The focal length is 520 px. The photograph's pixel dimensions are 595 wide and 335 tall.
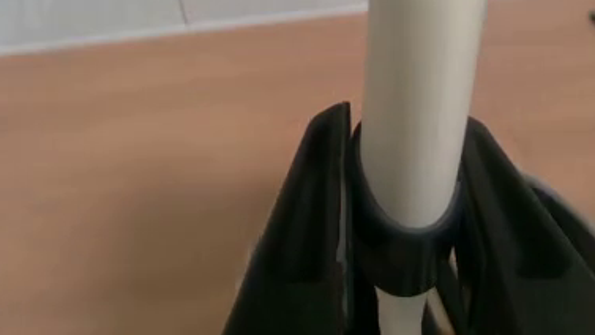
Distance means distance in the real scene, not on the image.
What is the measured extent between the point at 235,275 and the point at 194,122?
18.0 centimetres

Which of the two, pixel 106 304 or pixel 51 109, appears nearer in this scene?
pixel 106 304

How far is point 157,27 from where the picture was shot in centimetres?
63.6

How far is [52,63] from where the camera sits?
0.583 m

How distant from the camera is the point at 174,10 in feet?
2.070

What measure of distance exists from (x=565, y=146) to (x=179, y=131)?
0.378 metres

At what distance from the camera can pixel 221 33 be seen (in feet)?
2.021

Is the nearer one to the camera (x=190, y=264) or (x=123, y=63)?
(x=190, y=264)

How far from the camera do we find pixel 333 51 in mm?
591

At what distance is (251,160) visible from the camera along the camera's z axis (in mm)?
477

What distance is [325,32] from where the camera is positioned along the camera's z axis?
615mm

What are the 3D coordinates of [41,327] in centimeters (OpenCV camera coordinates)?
(-17.5, 11.0, 37.9)

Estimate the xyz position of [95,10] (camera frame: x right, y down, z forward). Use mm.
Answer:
(-232, -182, 616)

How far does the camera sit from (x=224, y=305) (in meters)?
0.382

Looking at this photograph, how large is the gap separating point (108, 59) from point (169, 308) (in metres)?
0.322

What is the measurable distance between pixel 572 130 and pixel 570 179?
71 mm

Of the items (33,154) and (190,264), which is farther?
(33,154)

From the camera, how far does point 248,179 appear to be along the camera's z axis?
461 millimetres

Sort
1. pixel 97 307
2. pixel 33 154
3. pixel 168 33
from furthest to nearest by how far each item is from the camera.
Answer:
pixel 168 33 > pixel 33 154 > pixel 97 307

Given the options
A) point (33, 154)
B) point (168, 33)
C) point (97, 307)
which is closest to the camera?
point (97, 307)

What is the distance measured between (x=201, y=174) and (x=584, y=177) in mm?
353

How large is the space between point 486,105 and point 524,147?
0.064 meters

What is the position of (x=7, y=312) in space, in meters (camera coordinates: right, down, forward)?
(-0.203, 0.101, 0.389)
